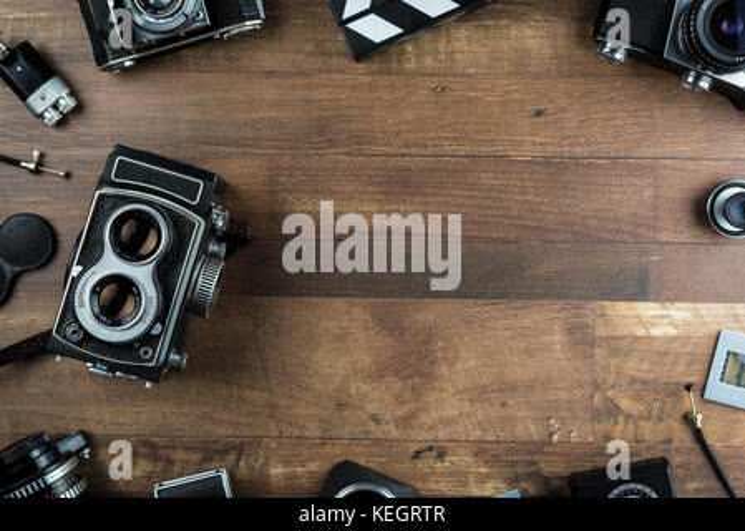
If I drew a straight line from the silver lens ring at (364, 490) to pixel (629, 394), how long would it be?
They're about 0.193 m apart.
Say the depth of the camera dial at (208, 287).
0.715 m, roughly.
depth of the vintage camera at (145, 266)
Somewhere near 0.695 m.
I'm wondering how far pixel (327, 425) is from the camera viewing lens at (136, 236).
Roughly 0.182 m in a straight line.
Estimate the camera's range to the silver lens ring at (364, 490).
Somewhere near 0.755 m.
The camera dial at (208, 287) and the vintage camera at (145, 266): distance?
~0.043 m
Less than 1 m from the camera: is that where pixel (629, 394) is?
yep
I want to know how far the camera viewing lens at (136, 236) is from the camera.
0.721 m or so.
